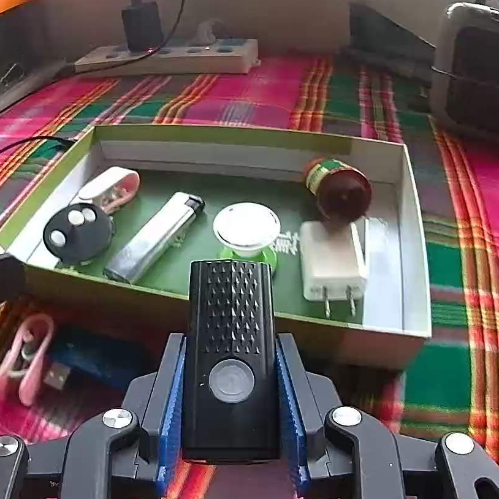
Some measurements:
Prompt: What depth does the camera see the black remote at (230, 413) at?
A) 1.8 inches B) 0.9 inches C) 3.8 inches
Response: C)

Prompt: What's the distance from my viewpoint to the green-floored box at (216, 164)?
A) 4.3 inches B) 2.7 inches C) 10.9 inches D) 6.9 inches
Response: C)

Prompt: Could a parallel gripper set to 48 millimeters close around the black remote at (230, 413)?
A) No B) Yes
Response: B)

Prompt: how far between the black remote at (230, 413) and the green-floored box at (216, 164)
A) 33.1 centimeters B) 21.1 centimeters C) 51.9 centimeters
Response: B)

